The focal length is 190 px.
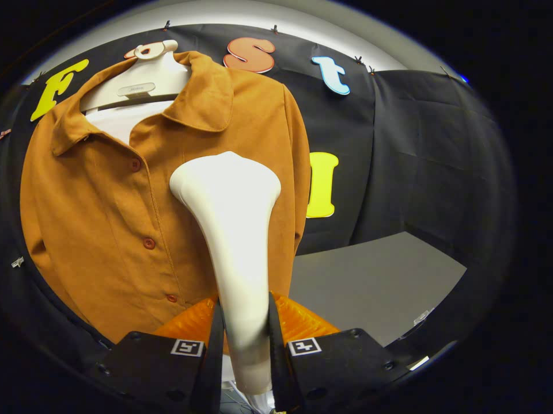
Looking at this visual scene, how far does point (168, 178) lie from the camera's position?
0.538 ft

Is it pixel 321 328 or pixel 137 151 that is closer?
pixel 321 328

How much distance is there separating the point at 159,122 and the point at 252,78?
139mm

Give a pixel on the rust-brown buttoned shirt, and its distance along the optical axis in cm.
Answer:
(104, 218), 13.6 cm

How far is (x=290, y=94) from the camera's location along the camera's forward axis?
0.22 metres

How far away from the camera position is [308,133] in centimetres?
70.8

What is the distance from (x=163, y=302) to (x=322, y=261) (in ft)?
1.06

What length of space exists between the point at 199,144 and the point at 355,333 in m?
0.21

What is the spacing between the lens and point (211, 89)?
0.503 feet

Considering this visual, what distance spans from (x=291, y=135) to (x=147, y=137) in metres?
0.17

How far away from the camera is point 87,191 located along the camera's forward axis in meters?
0.12

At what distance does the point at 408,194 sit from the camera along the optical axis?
0.80 m

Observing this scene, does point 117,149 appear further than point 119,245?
No

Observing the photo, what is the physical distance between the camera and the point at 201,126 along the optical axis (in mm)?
158

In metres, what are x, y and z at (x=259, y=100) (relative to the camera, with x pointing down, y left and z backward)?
(-0.147, 0.015, -0.193)

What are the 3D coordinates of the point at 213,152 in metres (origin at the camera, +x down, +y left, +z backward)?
(-0.066, 0.063, -0.180)

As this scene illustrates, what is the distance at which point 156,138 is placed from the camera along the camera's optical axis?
5.71 inches

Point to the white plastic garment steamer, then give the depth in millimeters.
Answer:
[234,230], 119 millimeters
